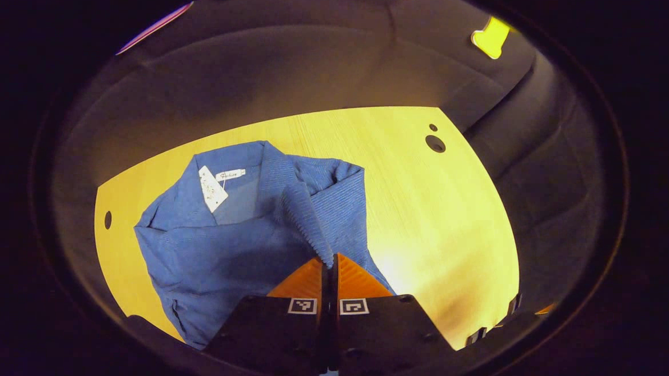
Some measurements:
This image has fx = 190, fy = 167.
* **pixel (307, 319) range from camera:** 5.8 centimeters
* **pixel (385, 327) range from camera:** 5.1 centimeters
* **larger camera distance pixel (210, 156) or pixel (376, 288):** pixel (210, 156)
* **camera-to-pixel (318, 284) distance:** 9.7 centimeters
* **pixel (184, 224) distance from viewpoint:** 19.9 centimeters
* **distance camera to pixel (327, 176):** 27.1 centimeters
